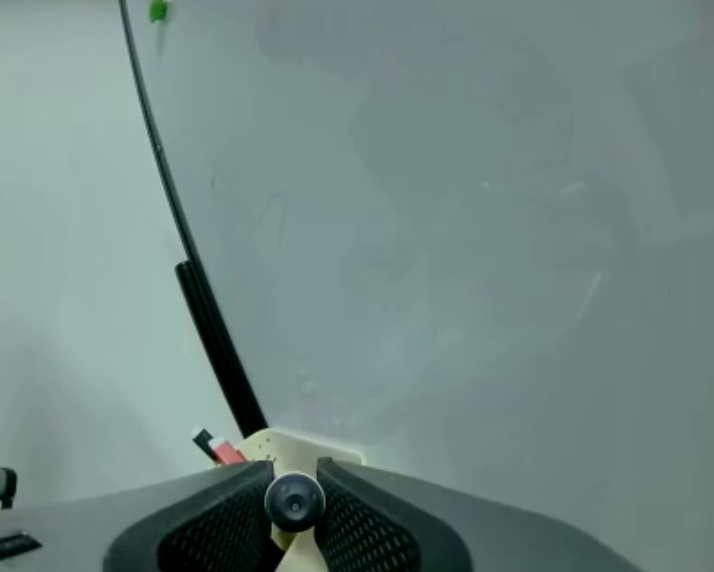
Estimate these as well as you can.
Query: Find the distance between pixel x=515, y=463 and pixel x=180, y=110. Measure in cm. Format: JSON
Result: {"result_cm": 28.8}
Query: Depth ordering question: pixel x=218, y=141 in front of pixel x=515, y=463 relative to the camera? Format: JSON
Result: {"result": false}
Query: Pixel x=62, y=243 is how far from pixel x=72, y=299? Measure in cm. Format: JSON
Result: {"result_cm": 14.1}
